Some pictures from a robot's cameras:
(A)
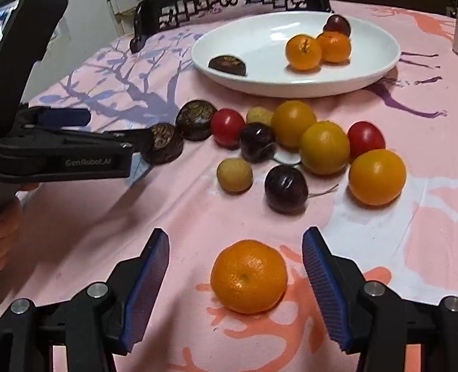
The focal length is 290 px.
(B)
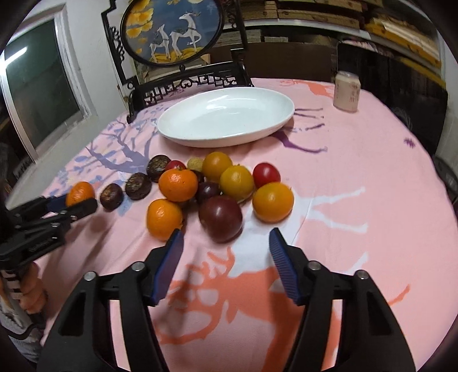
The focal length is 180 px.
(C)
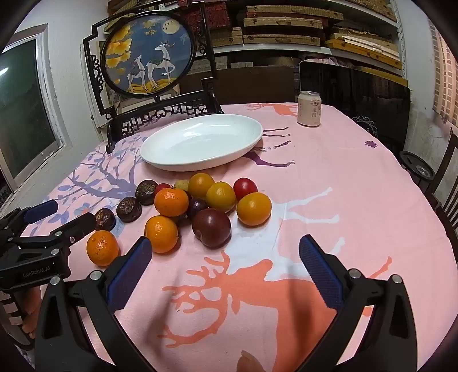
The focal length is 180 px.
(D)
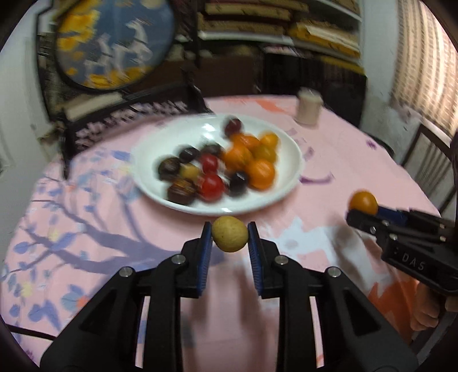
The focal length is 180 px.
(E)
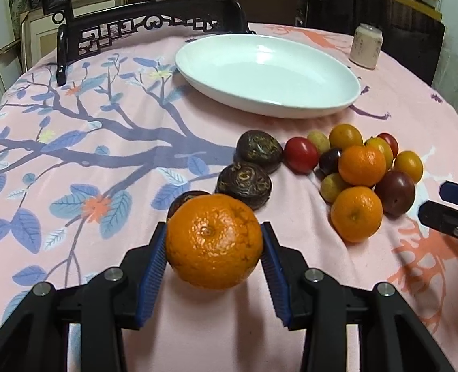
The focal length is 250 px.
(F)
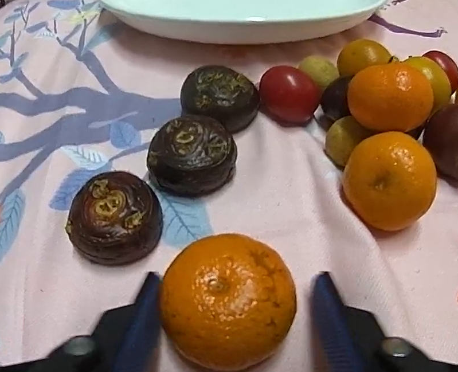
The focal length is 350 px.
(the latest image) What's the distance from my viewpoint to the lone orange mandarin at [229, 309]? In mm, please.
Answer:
about 96 millimeters
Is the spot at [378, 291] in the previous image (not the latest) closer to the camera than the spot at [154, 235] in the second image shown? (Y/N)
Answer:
Y
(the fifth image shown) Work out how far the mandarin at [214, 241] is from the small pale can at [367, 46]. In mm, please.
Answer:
about 518 millimeters
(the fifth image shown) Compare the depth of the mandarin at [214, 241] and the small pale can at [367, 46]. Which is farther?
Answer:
the small pale can
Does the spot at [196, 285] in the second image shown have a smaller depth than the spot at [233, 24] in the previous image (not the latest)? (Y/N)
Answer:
Y
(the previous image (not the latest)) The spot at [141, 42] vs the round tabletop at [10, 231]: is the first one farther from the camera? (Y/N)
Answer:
Y
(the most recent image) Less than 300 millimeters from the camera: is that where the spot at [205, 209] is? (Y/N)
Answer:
Y
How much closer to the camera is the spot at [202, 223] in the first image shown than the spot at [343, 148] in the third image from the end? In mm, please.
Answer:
136 millimeters
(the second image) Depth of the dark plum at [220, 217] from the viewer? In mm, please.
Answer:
about 143 millimeters
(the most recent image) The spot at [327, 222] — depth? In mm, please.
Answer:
about 147 millimeters
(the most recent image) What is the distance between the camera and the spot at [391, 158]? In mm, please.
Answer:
about 128 millimeters
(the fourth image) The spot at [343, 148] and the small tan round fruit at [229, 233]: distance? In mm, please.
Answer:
about 350 millimeters
